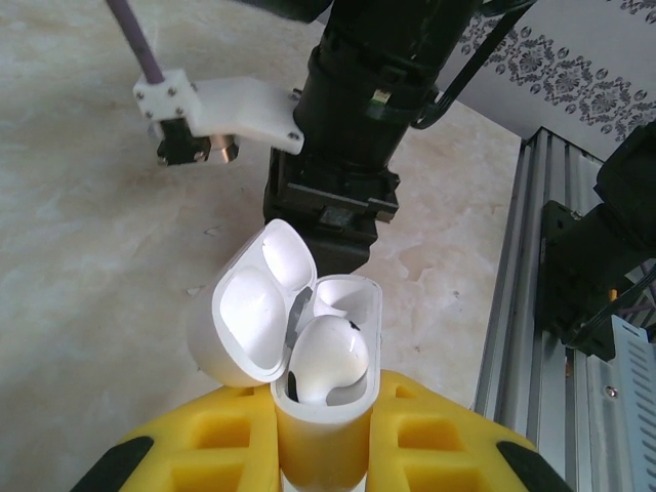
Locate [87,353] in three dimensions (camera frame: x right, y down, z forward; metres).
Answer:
(-0.124, 0.055, 0.211)

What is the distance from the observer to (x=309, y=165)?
19.5 centimetres

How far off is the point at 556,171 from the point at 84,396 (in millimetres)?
583

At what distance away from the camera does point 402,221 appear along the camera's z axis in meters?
0.37

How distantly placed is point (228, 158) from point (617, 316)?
410mm

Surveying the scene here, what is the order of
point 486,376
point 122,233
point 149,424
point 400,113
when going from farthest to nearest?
point 486,376
point 122,233
point 400,113
point 149,424

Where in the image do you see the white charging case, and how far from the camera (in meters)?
(326,415), 0.071 meters

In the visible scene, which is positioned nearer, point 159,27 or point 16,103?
point 16,103

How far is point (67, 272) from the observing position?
0.772 feet

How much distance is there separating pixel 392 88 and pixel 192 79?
0.969ft

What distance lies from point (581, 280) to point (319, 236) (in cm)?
29.5

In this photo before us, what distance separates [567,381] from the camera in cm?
31.2

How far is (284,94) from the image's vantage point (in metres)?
0.21

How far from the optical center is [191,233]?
28.2cm

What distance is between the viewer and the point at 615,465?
0.905ft

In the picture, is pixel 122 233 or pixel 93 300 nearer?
pixel 93 300

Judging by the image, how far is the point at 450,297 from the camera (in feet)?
1.07

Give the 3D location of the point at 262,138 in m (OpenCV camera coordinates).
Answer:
(-0.028, -0.053, 0.193)
